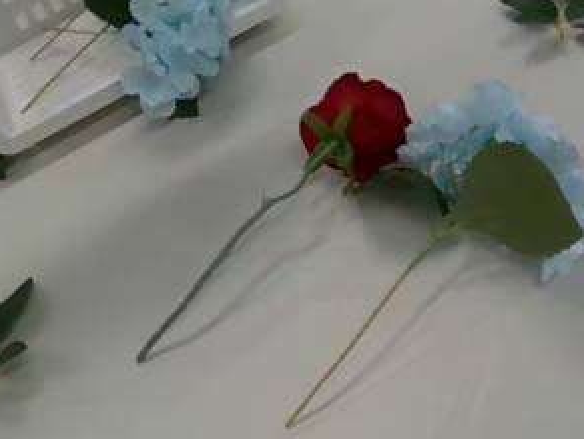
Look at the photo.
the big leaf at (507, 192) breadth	86 mm
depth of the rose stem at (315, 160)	659 mm
